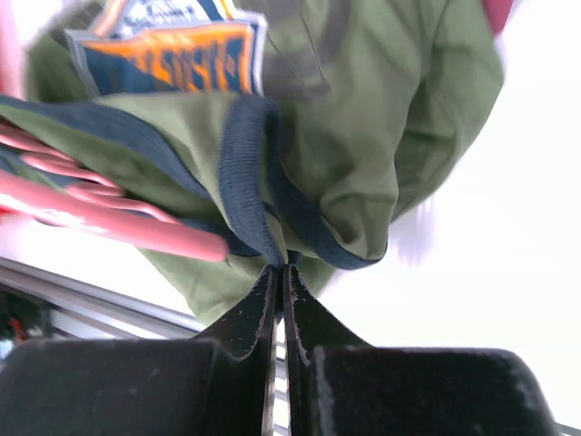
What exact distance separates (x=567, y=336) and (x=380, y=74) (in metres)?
0.161

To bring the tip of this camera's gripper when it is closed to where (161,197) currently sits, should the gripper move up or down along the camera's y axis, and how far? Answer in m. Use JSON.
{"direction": "up", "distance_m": 0.032}

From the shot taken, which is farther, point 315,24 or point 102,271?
point 102,271

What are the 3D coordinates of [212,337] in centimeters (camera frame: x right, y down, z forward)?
(-1.6, 2.5, 7.5)

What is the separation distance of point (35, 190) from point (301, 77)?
122mm

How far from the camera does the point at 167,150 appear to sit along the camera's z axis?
0.154 meters

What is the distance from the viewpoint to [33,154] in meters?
0.173

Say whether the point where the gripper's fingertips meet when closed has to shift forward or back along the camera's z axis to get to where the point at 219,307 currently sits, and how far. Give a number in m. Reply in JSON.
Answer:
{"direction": "forward", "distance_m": 0.056}

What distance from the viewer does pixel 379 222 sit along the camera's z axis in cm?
17.0

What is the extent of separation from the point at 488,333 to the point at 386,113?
13.4cm

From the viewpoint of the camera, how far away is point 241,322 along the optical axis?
8.6cm

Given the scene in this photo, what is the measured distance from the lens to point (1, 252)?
18.66 inches

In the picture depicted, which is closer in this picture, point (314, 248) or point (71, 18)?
point (314, 248)

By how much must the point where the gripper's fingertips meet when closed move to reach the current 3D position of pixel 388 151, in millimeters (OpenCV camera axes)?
(49, -52, 15)

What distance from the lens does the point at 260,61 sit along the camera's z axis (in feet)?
0.562

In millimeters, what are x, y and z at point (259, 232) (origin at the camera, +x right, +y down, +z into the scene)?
(-11, 4, 128)

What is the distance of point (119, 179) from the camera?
0.564 feet

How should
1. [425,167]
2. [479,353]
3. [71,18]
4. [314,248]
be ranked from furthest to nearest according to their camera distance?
[71,18]
[425,167]
[314,248]
[479,353]

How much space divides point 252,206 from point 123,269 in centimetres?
27.3

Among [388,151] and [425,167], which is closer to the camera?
[388,151]

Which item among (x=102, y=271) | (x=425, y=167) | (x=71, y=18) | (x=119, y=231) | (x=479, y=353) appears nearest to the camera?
(x=479, y=353)

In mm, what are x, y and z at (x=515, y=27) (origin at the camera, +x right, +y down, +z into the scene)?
(109, -94, 170)

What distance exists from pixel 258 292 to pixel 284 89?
105 millimetres

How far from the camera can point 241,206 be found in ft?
0.417

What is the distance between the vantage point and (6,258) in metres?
0.470

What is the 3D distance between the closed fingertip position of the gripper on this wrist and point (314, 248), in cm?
2.0

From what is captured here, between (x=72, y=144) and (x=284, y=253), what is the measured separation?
0.118 meters
